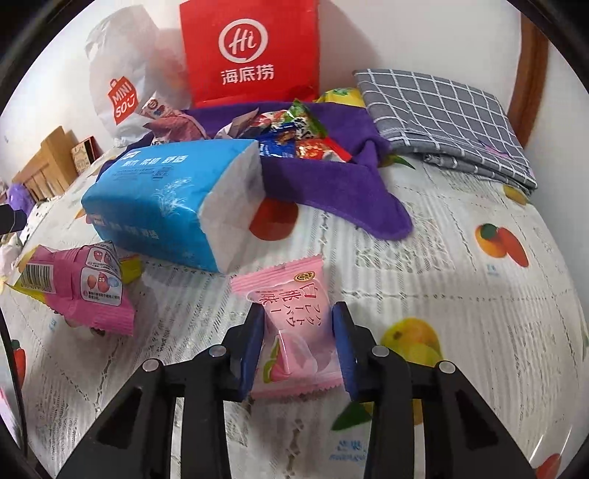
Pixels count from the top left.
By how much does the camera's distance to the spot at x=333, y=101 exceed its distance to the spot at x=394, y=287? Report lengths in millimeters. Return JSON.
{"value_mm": 172}
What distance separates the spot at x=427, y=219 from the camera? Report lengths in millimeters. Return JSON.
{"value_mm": 177}
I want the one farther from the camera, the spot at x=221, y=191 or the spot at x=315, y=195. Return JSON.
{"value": "spot at x=315, y=195"}
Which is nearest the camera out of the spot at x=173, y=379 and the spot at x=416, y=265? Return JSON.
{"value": "spot at x=173, y=379"}
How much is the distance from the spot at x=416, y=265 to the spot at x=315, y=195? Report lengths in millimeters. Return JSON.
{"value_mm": 96}
